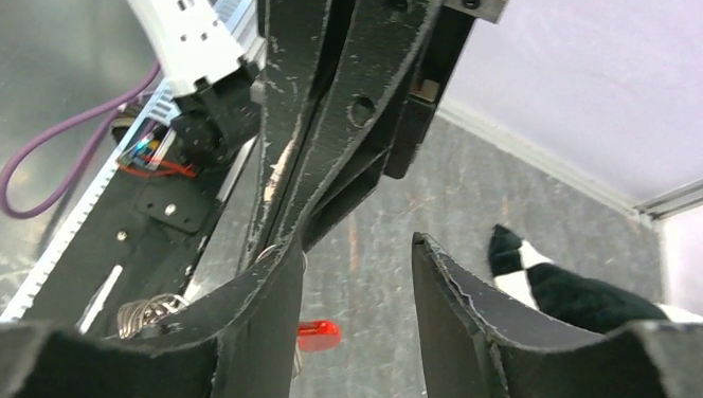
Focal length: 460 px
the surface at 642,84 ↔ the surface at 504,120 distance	20.9 cm
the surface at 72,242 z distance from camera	44.6 cm
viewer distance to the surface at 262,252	15.4 cm
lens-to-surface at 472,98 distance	76.9 cm
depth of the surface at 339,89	14.0 cm
